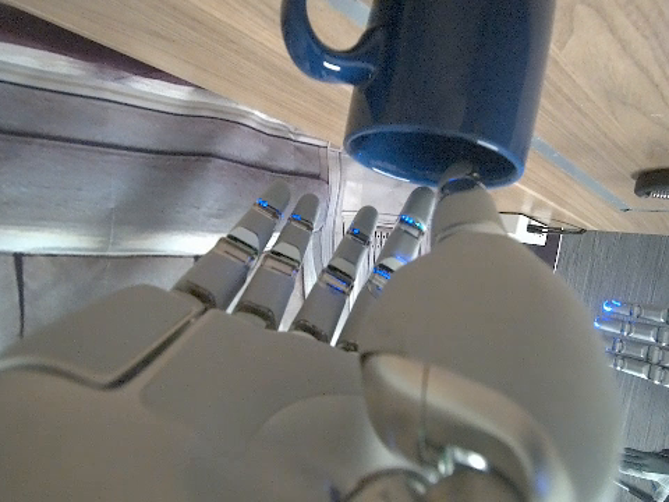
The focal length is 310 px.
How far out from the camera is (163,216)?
0.40 metres

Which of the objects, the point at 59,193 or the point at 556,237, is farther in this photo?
the point at 556,237

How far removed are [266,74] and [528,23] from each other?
28.4cm

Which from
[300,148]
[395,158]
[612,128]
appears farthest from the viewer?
[300,148]

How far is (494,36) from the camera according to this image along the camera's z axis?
10.9 centimetres

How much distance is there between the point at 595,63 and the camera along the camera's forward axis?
20.9 cm

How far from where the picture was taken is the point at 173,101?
41.3 cm

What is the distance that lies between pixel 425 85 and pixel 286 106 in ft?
1.10

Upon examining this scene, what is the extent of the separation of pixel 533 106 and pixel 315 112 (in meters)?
0.33

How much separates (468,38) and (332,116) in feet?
1.04

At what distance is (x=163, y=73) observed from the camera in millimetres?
402

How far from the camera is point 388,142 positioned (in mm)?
163

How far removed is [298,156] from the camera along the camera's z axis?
1.625 feet

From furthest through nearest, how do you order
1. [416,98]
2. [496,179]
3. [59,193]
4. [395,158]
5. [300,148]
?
[300,148], [59,193], [395,158], [496,179], [416,98]

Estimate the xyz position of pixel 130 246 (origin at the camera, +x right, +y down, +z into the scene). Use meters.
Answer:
(-0.251, -0.005, 0.390)

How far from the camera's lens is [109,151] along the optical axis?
1.273 ft

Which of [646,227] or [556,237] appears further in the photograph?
[556,237]

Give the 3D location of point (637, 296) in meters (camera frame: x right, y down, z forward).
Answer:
(1.527, 0.212, 1.496)

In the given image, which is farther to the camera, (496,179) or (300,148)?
(300,148)

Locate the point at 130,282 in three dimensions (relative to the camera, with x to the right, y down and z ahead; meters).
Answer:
(-0.247, 0.036, 0.384)

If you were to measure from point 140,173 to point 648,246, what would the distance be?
210.6 cm

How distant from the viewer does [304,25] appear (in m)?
0.11

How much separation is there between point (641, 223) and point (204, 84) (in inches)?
30.54
